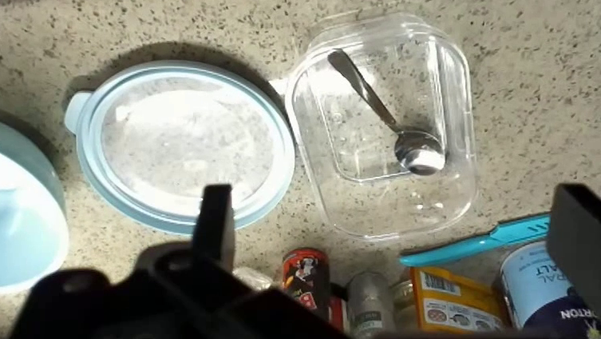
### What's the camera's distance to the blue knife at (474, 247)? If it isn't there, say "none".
59.1 cm

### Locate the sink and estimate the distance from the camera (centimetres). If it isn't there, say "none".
none

